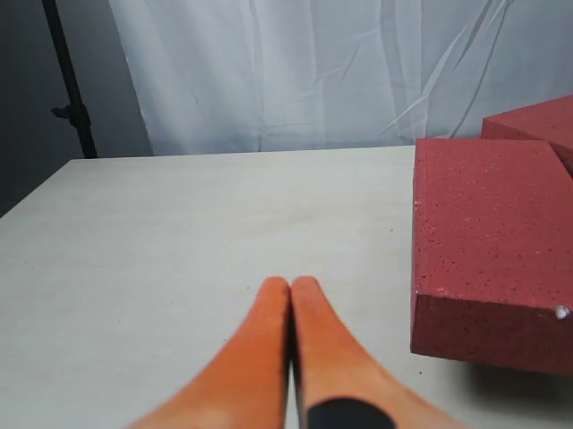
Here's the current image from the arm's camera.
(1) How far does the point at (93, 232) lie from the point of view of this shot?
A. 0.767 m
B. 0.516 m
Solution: B
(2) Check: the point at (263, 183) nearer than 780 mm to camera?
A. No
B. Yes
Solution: B
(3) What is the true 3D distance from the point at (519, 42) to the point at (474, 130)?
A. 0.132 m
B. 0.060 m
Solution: A
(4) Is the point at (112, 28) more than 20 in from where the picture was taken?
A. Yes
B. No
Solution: A
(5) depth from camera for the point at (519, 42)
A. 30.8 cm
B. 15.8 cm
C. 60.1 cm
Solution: C
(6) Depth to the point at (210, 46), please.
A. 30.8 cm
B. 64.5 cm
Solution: B
